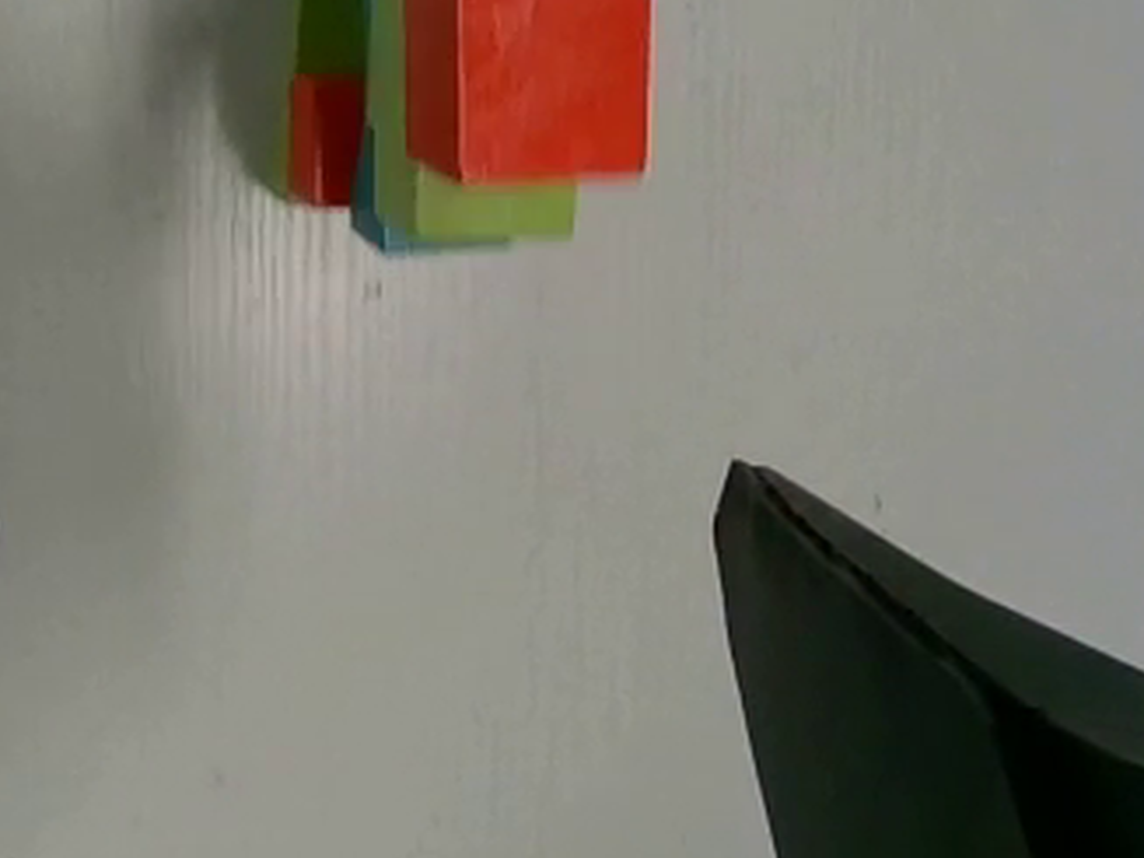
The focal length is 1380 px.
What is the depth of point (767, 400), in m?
0.359
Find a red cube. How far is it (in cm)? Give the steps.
Position in the image: (526, 61)
Edge pixels: (407, 77), (648, 77)
Apparent size = 648 - 407 = 241 px
Actual size ≈ 3.1 cm
Distance = focal length * actual size / apparent size = 1380 * 3.1 / 241 = 17.8 cm
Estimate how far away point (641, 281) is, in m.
0.340
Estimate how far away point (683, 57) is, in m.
0.328
